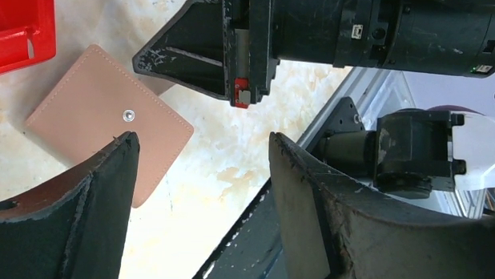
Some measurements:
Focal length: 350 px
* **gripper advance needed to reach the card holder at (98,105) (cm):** 7.6
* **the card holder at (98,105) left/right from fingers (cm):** 7.6 to the left
